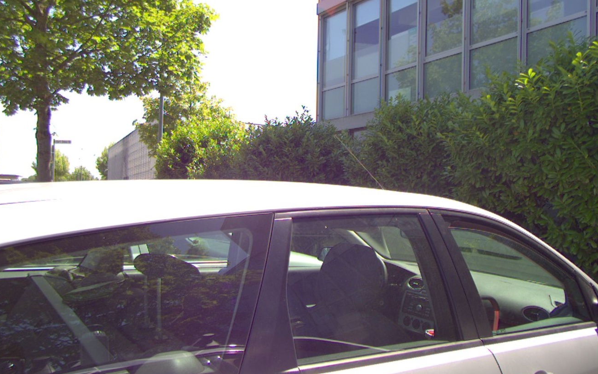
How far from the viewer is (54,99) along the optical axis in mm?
9012

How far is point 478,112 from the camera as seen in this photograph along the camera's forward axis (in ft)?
19.1

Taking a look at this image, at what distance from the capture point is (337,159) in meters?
8.42

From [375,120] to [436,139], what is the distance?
1392 mm

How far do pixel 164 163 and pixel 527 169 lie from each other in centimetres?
971

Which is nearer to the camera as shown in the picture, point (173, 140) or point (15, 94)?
point (15, 94)

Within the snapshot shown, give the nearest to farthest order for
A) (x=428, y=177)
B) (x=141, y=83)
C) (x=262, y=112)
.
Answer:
(x=428, y=177)
(x=141, y=83)
(x=262, y=112)

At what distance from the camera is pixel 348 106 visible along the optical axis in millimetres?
13297

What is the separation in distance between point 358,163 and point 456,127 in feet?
7.23

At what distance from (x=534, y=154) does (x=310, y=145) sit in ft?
14.9

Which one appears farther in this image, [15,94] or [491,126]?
[15,94]

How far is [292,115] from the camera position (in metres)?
10.7

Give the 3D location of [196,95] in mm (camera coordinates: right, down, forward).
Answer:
(-4412, -3755, 19021)

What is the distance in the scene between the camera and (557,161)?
5.03m

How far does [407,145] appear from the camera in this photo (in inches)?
291

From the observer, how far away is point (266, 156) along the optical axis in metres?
9.18

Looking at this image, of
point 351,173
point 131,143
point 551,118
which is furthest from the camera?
point 131,143

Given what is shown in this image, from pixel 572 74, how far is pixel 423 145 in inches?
94.9

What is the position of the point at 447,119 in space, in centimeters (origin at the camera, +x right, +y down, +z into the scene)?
(192, -84, 612)

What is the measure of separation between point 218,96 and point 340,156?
1283 centimetres

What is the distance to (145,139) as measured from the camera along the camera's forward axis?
19.7 meters

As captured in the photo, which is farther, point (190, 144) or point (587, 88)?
point (190, 144)

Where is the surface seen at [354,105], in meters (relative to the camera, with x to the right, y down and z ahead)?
(1.56, -2.25, 13.17)
